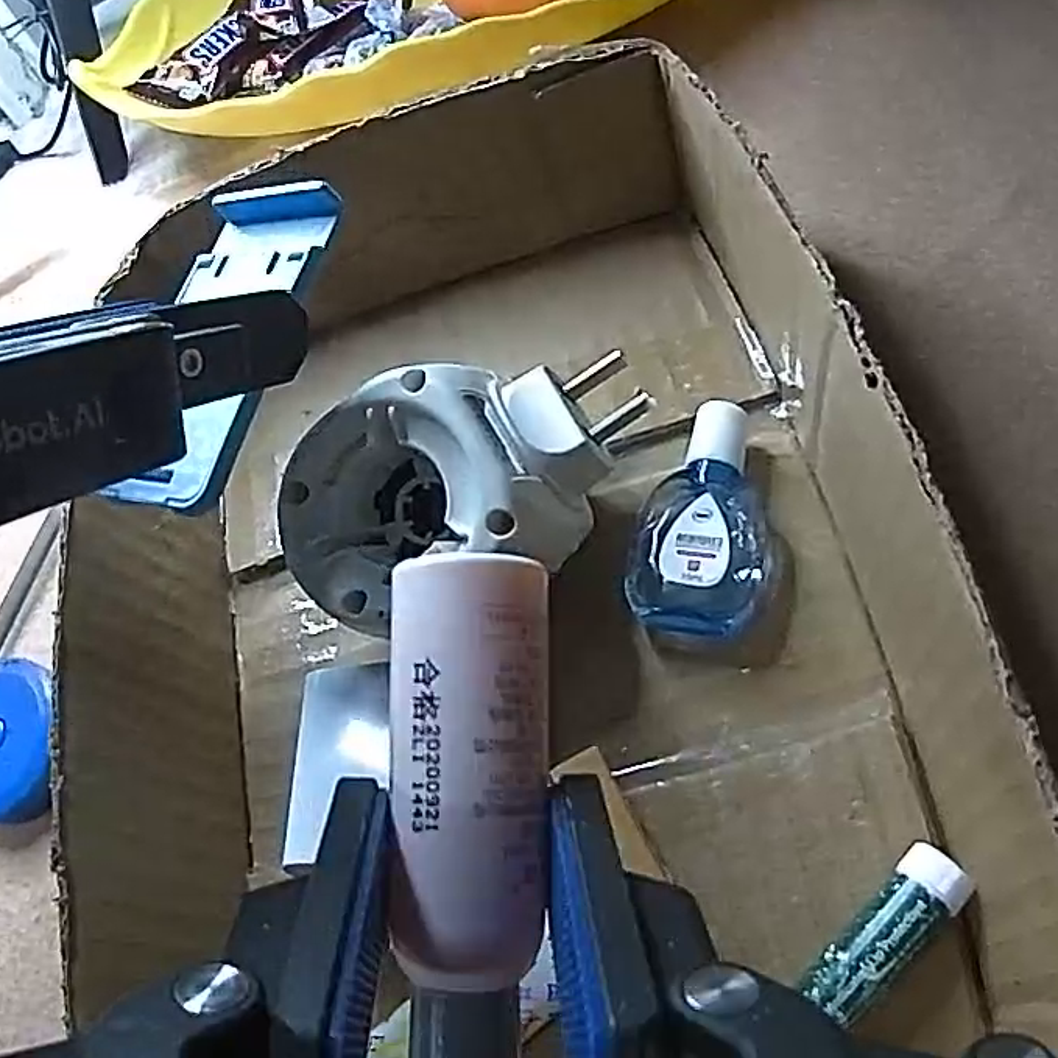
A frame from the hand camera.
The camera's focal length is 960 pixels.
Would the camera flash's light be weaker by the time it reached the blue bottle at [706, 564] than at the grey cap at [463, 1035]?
Yes
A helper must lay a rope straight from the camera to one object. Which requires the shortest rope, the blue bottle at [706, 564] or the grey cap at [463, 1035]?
The grey cap
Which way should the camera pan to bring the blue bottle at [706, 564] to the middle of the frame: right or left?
Right
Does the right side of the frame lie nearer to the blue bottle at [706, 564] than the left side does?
Yes
